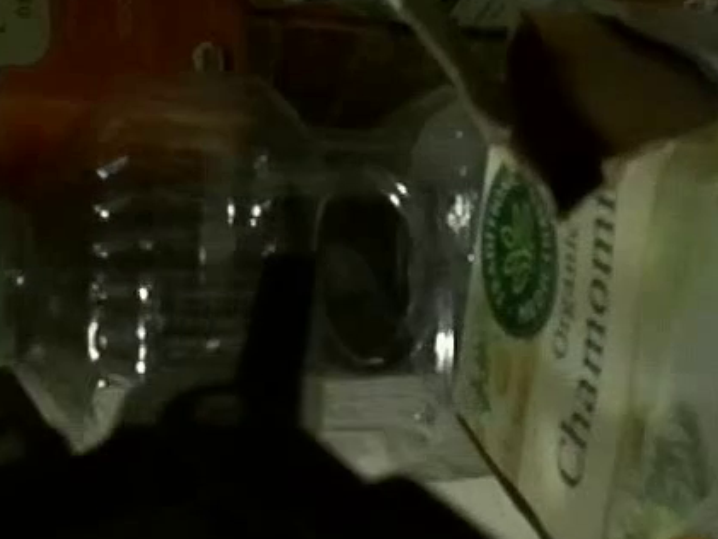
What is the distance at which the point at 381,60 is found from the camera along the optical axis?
339 mm

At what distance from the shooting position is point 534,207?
0.656ft

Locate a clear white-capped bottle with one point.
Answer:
[200, 272]

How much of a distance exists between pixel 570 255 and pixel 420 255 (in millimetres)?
68

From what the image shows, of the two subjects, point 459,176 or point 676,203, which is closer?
point 676,203

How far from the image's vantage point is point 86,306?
8.90 inches

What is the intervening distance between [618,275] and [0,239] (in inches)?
4.48

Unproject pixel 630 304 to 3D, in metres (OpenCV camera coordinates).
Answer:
(0.037, 0.005, 0.171)

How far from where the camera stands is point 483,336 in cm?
22.3

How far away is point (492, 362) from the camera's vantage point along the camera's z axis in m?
0.220

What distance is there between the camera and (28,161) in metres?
0.312

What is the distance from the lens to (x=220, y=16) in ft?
1.049

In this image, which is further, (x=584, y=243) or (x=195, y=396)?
(x=584, y=243)

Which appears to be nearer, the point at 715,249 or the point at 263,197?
the point at 715,249

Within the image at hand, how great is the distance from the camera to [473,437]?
0.230 m

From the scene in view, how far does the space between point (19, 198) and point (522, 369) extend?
0.327 feet

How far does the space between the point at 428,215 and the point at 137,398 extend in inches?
2.69

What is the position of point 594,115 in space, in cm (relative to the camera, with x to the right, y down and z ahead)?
(3.3, -2.2, 17.2)
